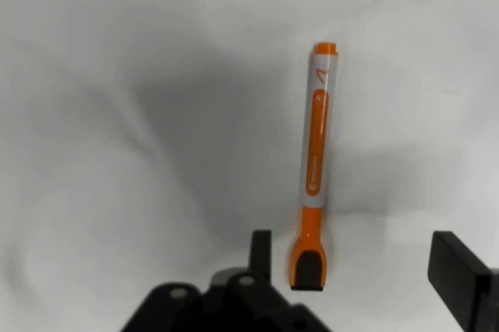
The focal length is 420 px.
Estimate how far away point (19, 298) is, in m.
0.22
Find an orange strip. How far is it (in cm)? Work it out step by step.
Location: (315, 163)
Opposite edges: (313, 195), (321, 89)
Size in the image = √((321 − 313)² + (195 − 89)²) = 106 px
Physical size ≈ 4.9 cm
Depth = focal length × physical size / size in the image = 420 × 4.9 / 106 = 19.4 cm
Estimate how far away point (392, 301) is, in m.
0.23
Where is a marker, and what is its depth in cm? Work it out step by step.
Location: (316, 137)
Opposite edges: (306, 290), (318, 42)
Size in the image = √((318 − 306)² + (290 − 42)²) = 248 px
Physical size ≈ 11.8 cm
Depth = focal length × physical size / size in the image = 420 × 11.8 / 248 = 20.0 cm
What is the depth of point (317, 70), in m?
0.18
